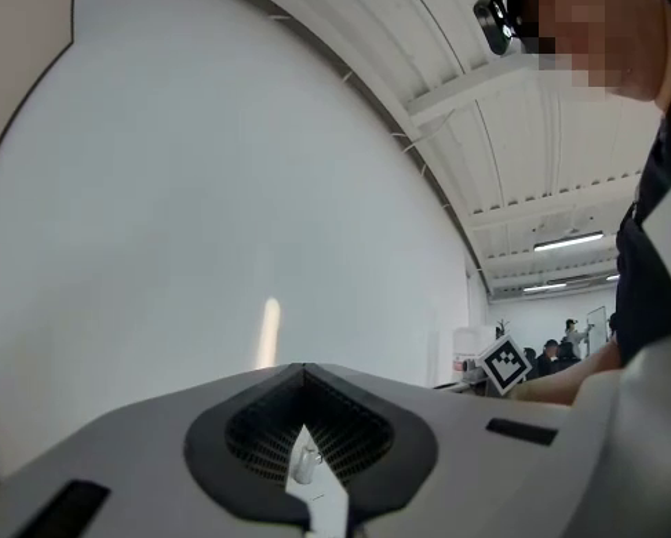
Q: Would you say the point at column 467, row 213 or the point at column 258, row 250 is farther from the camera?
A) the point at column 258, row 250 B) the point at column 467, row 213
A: B)
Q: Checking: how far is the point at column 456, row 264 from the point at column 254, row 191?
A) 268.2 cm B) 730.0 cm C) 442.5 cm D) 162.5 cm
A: A)
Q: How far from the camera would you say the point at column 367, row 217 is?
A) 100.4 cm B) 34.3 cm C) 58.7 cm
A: A)
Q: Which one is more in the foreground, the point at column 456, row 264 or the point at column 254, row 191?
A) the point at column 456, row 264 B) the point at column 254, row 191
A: B)
